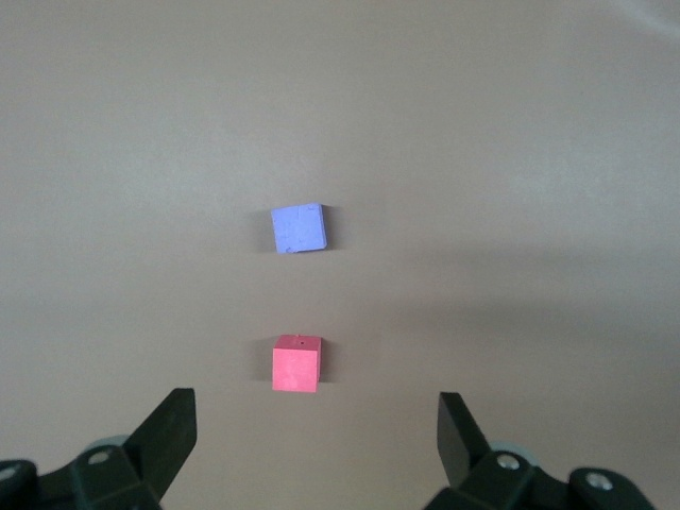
**For alignment with the purple-blue cube at pixel (299, 227), how should the TCP move across and up or down in its own frame?**
Left: 4.7 cm, then up: 7.0 cm.

**How much do the fingers need to go left or right to get in line with the pinkish-red cube at pixel (295, 364)?**
Left: 5.4 cm.

**Tell me how much farther the gripper must advance to line up with the purple-blue cube at pixel (299, 227).**
About 37.3 cm.

**would 20 cm of forward travel leave the gripper short of the pinkish-red cube at pixel (295, 364)
Write 1 for yes and 0 for no.**
1

